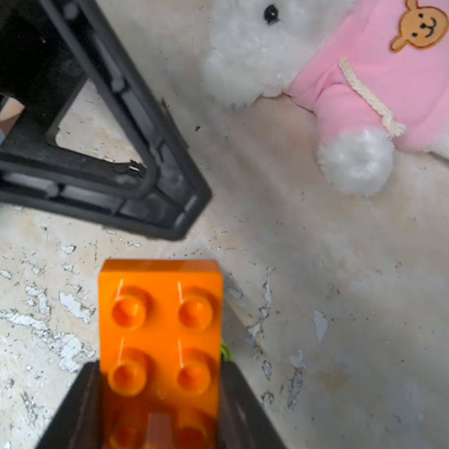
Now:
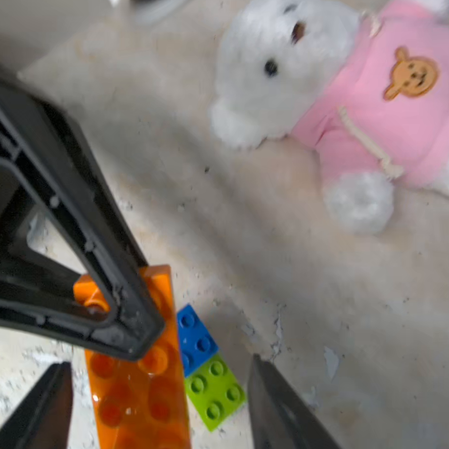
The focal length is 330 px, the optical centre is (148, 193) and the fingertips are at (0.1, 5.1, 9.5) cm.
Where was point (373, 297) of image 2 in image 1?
[365, 261]
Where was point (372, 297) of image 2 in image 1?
[364, 261]
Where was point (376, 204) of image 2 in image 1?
[375, 162]
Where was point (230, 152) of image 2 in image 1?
[222, 111]
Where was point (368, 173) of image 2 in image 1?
[369, 130]
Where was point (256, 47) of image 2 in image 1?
out of view
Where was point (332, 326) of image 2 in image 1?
[323, 290]
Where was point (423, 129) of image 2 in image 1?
[429, 85]
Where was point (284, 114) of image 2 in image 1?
[283, 67]
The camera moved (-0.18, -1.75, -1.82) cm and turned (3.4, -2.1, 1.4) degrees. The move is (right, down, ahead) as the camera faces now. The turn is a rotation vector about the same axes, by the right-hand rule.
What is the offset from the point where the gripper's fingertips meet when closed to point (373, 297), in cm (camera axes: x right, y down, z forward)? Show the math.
Same point in image 1: (365, 261)
Lens distortion: small, but non-square pixels can throw off triangulation
Depth by eye ≈ 26.1 cm
Right of the camera ≈ 17.8 cm
Down from the camera ≈ 7.7 cm
Offset = (right, down, depth) − fingertips = (17.8, 7.7, 26.1) − (0.1, 5.1, 9.5) = (17.7, 2.6, 16.6) cm
Is that point where the fingertips would close? no
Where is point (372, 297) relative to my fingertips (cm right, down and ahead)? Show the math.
Same point in image 1: (364, 261)
Lens distortion: small, but non-square pixels can throw off triangulation
Depth by eye ≈ 26.1 cm
Right of the camera ≈ 17.7 cm
Down from the camera ≈ 7.7 cm
Offset = (right, down, depth) − fingertips = (17.7, 7.7, 26.1) − (0.1, 5.1, 9.5) = (17.6, 2.6, 16.6) cm
Is that point where the fingertips would close? no
